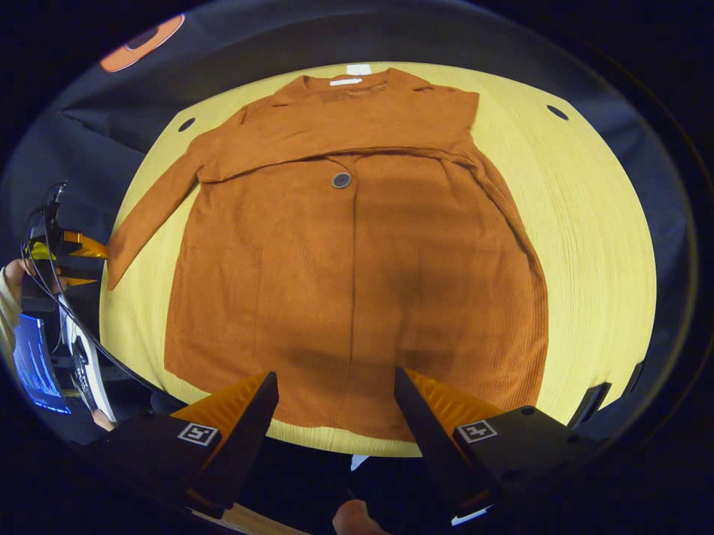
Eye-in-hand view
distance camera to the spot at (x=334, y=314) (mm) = 223
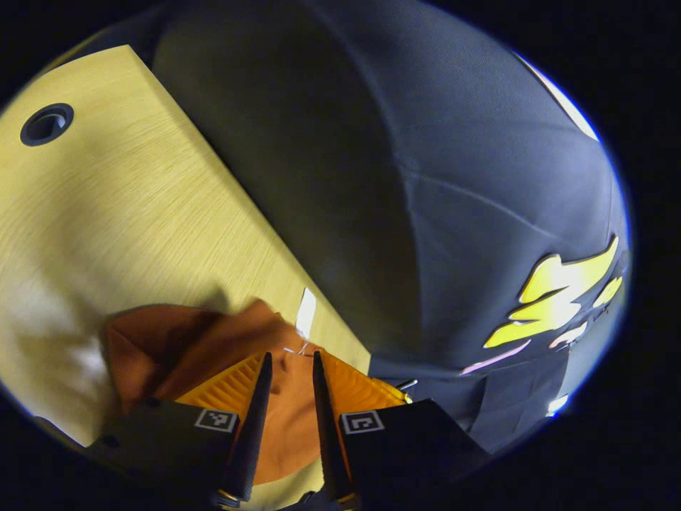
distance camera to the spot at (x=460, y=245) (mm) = 184
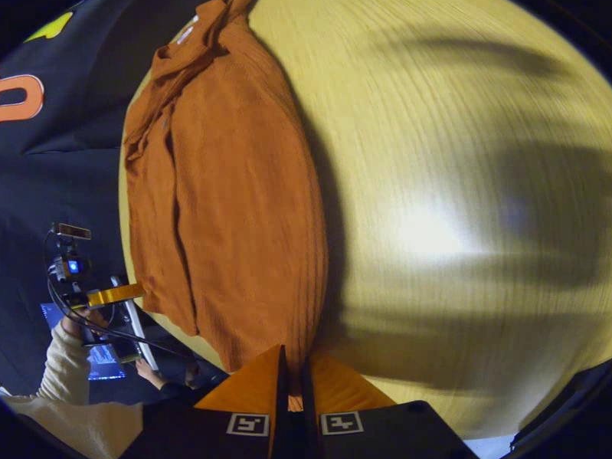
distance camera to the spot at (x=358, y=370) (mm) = 121
